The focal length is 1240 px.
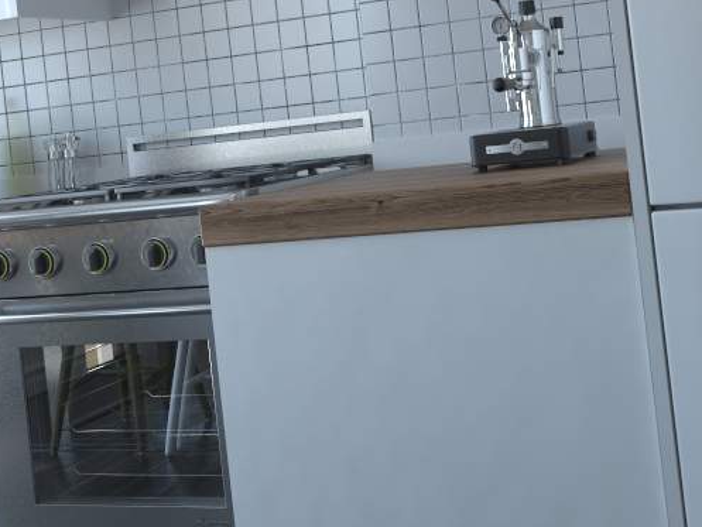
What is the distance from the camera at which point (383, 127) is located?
9.32 feet

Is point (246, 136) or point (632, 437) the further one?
point (246, 136)

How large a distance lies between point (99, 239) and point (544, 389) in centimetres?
102

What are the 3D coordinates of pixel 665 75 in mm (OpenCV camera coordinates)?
(484, -286, 1871)

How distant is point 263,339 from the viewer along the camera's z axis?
2.25m

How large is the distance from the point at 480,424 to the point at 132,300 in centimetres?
83

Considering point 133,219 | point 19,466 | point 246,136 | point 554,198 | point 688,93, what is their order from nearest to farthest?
point 688,93
point 554,198
point 133,219
point 19,466
point 246,136

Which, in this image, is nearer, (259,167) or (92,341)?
(92,341)

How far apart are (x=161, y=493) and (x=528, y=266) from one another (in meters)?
1.00

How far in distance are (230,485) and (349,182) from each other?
2.00 feet

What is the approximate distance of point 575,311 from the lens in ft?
6.57

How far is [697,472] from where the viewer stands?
196cm

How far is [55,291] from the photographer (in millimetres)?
2645

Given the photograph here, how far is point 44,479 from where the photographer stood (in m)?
2.73

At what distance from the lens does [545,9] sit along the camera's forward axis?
8.66 ft

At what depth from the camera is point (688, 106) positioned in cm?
186

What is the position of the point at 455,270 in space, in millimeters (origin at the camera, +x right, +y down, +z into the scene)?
(174, 11, 2079)

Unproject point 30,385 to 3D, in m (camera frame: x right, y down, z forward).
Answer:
(-0.67, 0.25, 2.71)

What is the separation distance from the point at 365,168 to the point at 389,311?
0.86m

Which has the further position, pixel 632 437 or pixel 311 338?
pixel 311 338

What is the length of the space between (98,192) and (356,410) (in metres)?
0.81

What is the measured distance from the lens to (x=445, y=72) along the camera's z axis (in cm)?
276

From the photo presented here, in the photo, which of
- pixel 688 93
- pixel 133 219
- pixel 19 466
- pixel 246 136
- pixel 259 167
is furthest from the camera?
pixel 246 136
